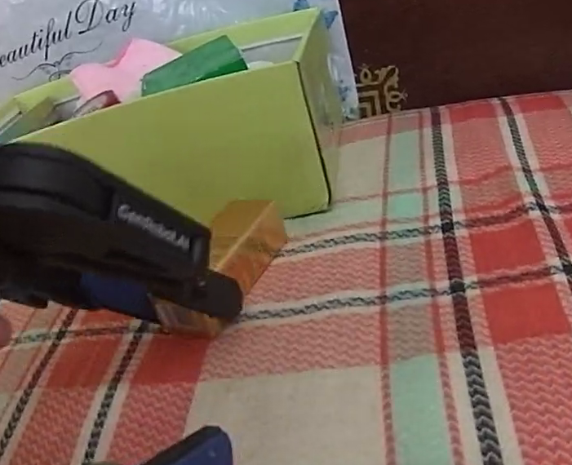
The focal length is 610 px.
The surface at x=363, y=171 or the surface at x=405, y=241, farther from camera?
A) the surface at x=405, y=241 B) the surface at x=363, y=171
B) the surface at x=363, y=171
What distance separates the surface at x=446, y=346 from the camera?
A) 23.0 cm B) 32.3 cm C) 16.3 cm D) 11.6 cm
A) 23.0 cm
For my depth test, please say which of the surface at x=412, y=193 and the surface at x=521, y=246 is the farther object.
A) the surface at x=412, y=193 B) the surface at x=521, y=246
A) the surface at x=412, y=193
Depth reading at the surface at x=293, y=240?
A) 50.9 cm B) 32.9 cm
B) 32.9 cm
How far away does the surface at x=247, y=272 sit from the point where this was shot?
A) 15.8 cm B) 29.7 cm
B) 29.7 cm
How far is the surface at x=412, y=193 away from the surface at x=521, y=246?
A) 8.3 cm B) 38.8 cm C) 18.0 cm D) 3.9 cm
A) 8.3 cm
